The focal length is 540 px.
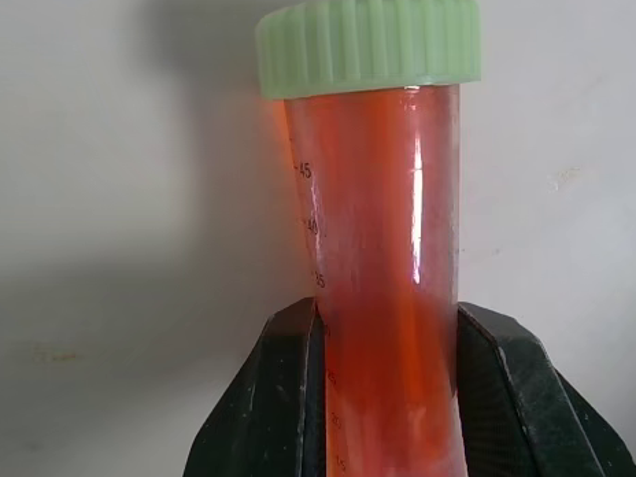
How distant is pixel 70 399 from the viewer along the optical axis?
0.314 feet

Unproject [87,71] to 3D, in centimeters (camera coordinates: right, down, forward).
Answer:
(-3.6, -2.6, 8.8)

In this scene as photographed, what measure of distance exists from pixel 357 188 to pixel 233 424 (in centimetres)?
3.7

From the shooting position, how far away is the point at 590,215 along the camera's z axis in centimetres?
12.8

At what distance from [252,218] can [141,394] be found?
3.9cm

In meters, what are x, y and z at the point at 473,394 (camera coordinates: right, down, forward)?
(0.025, 0.025, 0.084)

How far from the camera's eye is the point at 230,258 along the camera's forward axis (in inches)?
3.92

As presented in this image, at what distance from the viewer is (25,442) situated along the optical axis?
3.72 inches

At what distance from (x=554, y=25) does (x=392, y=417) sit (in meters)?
0.088

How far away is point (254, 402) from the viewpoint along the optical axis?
0.068 meters

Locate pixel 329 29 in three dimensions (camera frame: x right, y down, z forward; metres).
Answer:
(0.002, -0.027, 0.072)

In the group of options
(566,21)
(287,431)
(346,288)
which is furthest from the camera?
(566,21)

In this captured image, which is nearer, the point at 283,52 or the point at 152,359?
the point at 283,52

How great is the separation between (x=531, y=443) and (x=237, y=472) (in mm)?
34

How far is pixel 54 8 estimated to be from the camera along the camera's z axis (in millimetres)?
85

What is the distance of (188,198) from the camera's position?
9.5 centimetres

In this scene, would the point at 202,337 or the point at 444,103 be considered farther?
the point at 202,337

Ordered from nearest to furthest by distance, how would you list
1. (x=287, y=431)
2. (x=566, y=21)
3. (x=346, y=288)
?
1. (x=287, y=431)
2. (x=346, y=288)
3. (x=566, y=21)

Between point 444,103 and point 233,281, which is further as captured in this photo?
point 233,281

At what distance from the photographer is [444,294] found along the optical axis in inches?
3.45

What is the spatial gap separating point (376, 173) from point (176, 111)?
0.121ft

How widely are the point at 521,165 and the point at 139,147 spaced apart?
7.9 cm

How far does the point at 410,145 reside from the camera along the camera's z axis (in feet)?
0.257
